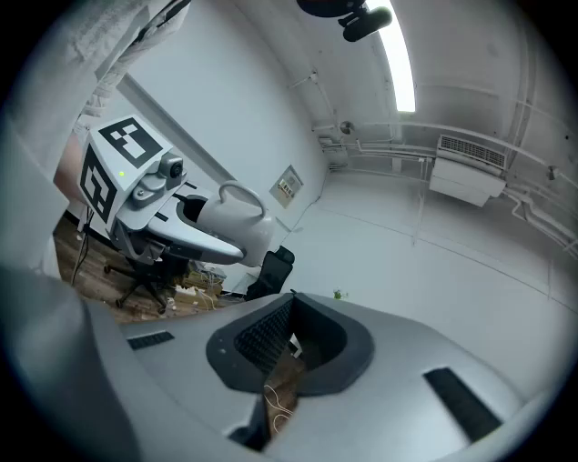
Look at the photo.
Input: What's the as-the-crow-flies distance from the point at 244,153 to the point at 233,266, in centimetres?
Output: 156.7 centimetres
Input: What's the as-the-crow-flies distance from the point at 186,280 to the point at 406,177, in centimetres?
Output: 339.8 centimetres
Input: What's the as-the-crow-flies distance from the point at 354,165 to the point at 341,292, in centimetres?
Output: 225.4 centimetres
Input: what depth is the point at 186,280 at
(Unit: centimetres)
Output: 133.7 centimetres
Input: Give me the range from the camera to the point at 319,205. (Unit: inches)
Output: 100.2 inches
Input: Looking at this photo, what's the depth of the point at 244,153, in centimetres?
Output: 148.8 centimetres
